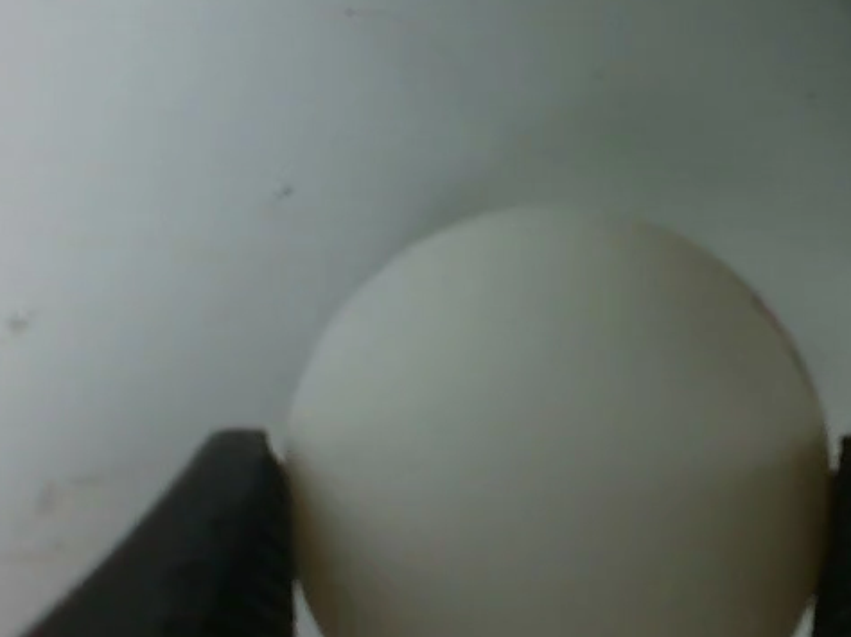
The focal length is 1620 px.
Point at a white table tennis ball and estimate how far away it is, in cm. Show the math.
Location: (553, 427)
Endpoints: (293, 487), (826, 487)
Span in pixels = 826 − 293 = 533 px
Actual span ≈ 3.6 cm
Depth = focal length × actual span ÷ span in pixels = 1620 × 3.6 ÷ 533 = 10.9 cm
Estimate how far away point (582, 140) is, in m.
0.148
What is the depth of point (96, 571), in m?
0.094
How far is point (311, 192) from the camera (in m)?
0.143
